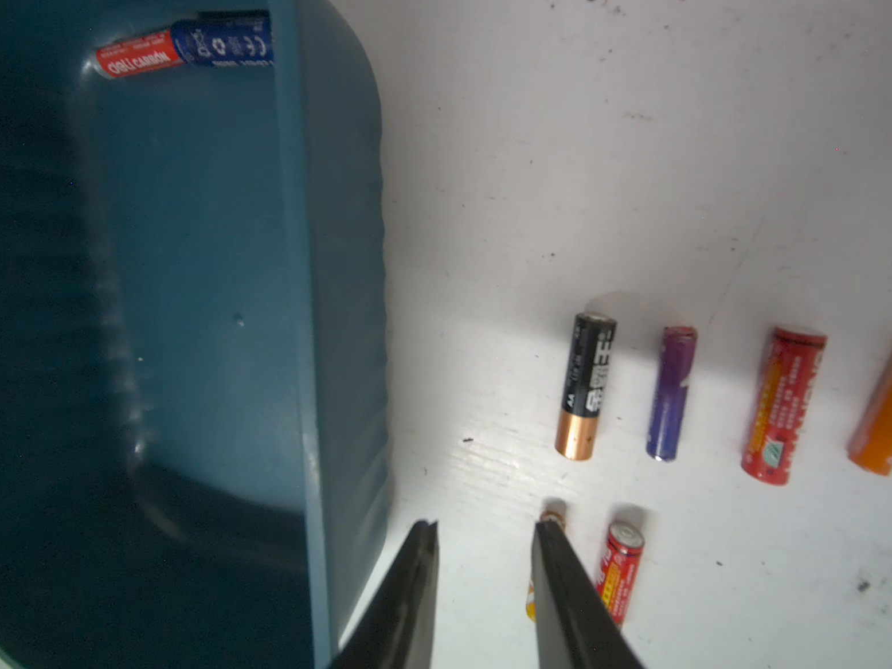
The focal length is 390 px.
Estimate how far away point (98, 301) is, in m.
0.171
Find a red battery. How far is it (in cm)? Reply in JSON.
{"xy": [797, 345], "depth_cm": 11.4}
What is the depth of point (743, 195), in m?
0.120
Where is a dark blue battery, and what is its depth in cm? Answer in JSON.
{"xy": [228, 42], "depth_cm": 13.4}
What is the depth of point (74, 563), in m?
0.158
